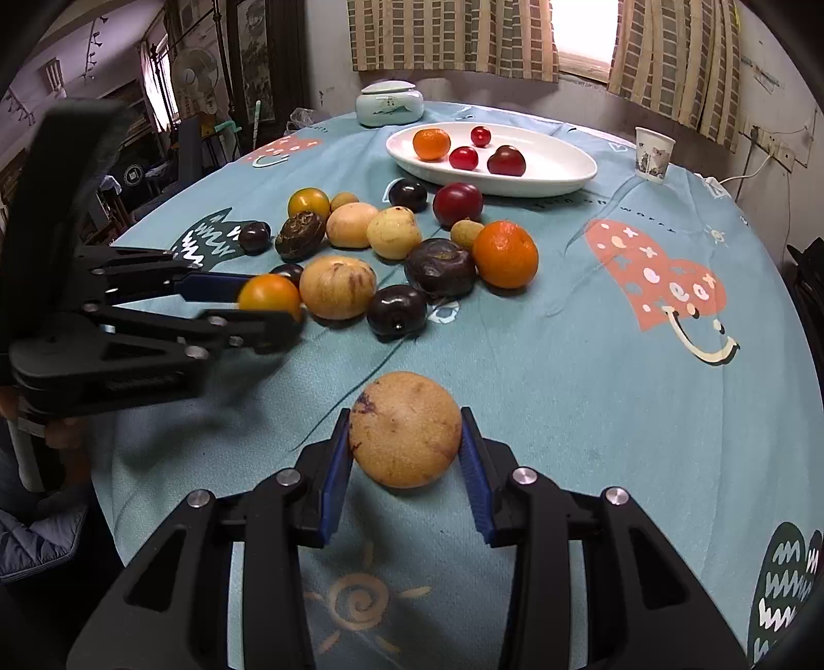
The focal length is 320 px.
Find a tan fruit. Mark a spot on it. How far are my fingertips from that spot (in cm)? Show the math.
Where the fingertips would meet: at (410, 424), depth ≈ 12.9 cm
Tan fruit: at (406, 428), depth ≈ 9.8 cm
Ahead = object depth - fingertip depth = 9.8 - 12.9 = -3.1 cm
Right of the fingertips ≈ -0.2 cm
Down from the fingertips ≈ -0.8 cm
Total distance = √(ahead² + right² + down²) = √((-3.1)² + (-0.2)² + (-0.8)²) = 3.2 cm
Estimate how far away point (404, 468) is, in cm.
9.5
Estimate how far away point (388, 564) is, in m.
0.100
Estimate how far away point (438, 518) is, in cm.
11.3
